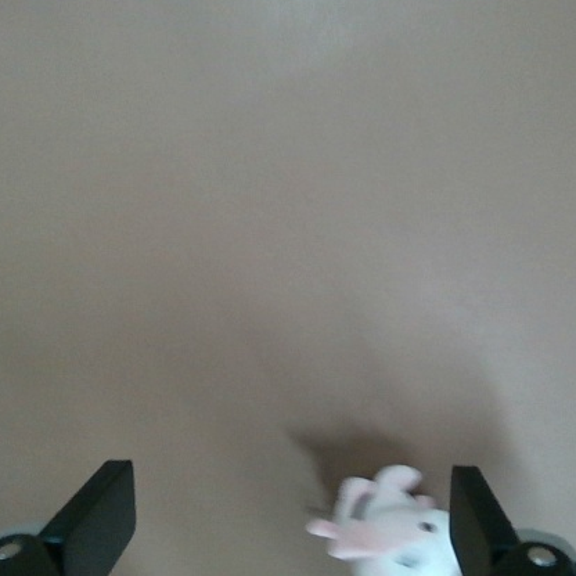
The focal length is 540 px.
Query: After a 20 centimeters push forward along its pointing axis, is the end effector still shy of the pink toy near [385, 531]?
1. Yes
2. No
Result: 1. Yes
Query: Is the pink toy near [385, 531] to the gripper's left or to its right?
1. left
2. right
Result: 2. right
